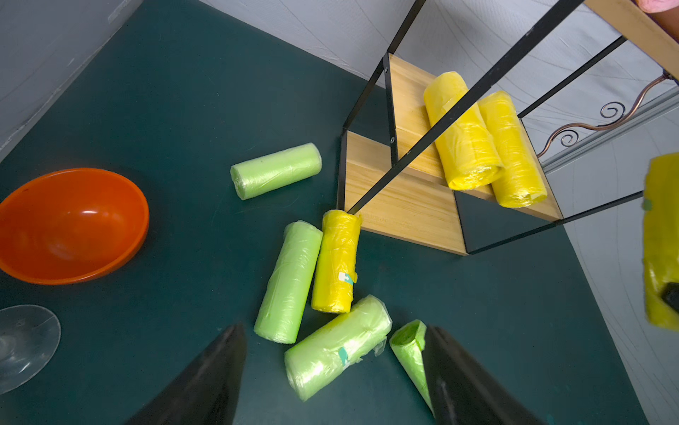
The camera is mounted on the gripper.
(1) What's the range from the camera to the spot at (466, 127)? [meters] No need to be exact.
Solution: 0.26 m.
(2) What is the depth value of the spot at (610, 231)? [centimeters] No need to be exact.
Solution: 63 cm.
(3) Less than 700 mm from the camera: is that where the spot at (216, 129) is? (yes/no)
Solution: Yes.
